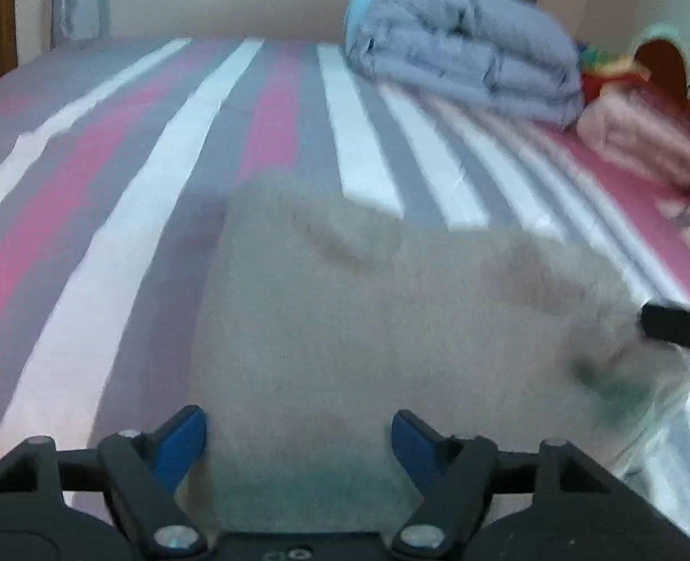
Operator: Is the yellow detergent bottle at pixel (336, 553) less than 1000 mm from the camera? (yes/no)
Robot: Can't see any yellow detergent bottle.
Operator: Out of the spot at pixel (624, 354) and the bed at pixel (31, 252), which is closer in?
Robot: The spot at pixel (624, 354).
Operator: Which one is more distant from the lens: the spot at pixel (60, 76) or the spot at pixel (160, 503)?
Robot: The spot at pixel (60, 76).
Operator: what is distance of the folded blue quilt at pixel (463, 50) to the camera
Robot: ~757 mm.
